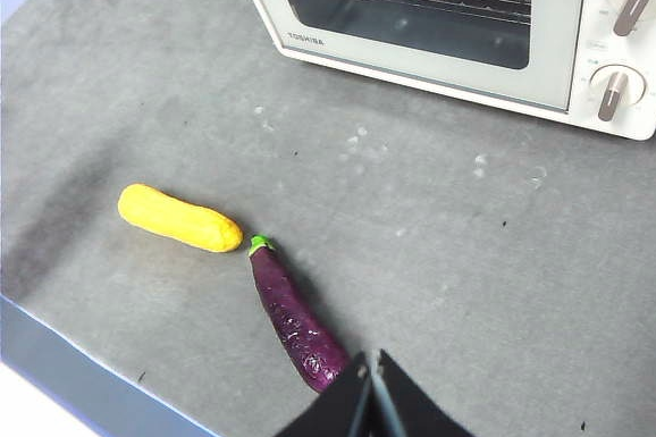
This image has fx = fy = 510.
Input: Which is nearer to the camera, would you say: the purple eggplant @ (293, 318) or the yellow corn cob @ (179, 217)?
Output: The purple eggplant.
